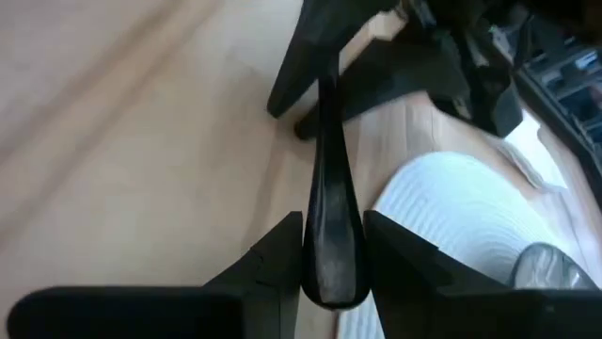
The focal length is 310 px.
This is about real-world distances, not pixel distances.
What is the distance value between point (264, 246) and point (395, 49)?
113mm

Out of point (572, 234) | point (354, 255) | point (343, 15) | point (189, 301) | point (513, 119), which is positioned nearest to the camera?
point (189, 301)

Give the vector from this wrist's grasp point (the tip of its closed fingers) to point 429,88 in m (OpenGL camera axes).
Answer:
(0.048, 0.057, -0.032)

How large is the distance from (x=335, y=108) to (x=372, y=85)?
0.03 meters

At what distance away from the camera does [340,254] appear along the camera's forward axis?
0.275ft

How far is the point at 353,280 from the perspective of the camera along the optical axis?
0.08 m

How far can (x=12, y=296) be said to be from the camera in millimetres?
76

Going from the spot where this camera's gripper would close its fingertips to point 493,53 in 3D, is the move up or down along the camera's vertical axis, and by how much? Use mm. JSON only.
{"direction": "up", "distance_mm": 80}

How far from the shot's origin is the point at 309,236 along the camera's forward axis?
87 mm

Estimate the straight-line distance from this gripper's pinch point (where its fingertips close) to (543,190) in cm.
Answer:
31.2

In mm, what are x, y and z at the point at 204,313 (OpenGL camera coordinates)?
(-11, -16, -34)

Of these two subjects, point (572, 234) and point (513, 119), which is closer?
point (513, 119)

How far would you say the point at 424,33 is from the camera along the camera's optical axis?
5.42 inches

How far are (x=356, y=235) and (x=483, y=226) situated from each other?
0.16 meters

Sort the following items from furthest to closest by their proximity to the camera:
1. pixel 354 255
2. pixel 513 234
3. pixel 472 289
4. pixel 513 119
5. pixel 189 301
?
pixel 513 234
pixel 513 119
pixel 354 255
pixel 472 289
pixel 189 301

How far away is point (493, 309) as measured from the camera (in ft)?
0.14

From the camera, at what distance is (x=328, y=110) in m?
0.12

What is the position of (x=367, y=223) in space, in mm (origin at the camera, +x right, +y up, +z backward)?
(20, -16, -95)

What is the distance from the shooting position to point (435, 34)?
137mm

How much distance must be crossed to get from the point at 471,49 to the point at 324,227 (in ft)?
0.44

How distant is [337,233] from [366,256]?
1.5 cm

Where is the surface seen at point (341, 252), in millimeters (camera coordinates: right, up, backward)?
(11, -23, -84)

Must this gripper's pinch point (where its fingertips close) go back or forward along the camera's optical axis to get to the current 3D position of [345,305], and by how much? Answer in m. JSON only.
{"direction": "back", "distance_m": 0.030}

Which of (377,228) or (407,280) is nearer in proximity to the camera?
(407,280)

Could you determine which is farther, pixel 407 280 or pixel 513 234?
pixel 513 234

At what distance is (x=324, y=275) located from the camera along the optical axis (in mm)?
81
